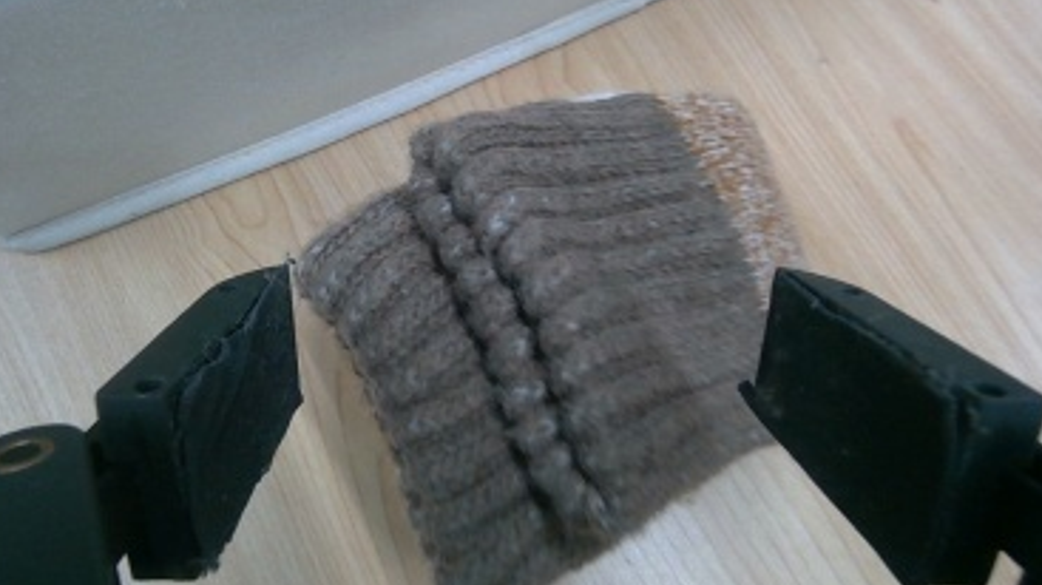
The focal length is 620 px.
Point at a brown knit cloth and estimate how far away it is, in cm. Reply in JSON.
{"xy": [538, 288], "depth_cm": 11.0}
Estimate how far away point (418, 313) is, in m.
0.114
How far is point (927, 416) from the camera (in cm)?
6.5
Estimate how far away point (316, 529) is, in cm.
17.4
